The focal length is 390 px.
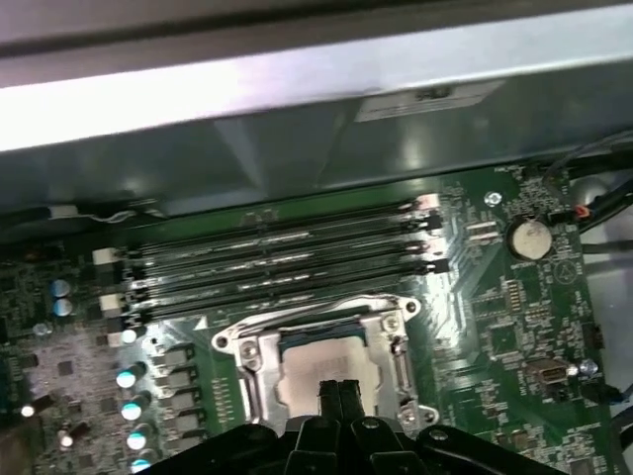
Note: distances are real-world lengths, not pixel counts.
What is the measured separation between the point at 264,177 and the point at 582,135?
0.135 metres

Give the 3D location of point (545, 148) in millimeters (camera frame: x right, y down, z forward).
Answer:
(111, -45, 187)

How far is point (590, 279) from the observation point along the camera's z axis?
21.8cm

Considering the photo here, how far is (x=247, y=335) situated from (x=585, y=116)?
160mm

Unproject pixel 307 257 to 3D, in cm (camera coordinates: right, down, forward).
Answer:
(-0.4, 0.7, 19.1)

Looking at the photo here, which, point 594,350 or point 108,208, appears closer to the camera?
point 108,208

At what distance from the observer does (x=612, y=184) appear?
219mm

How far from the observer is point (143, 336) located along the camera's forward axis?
18.6 centimetres

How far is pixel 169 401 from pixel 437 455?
13.5 centimetres

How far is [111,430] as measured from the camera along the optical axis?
184 mm

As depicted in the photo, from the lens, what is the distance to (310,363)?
0.184m

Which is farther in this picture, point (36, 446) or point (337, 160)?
point (36, 446)

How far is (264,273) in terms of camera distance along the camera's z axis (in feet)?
0.622

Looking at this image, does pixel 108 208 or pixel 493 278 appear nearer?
pixel 108 208

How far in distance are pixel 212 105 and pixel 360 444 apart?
0.088 metres

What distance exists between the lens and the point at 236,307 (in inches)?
7.45

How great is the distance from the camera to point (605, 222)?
0.221 metres
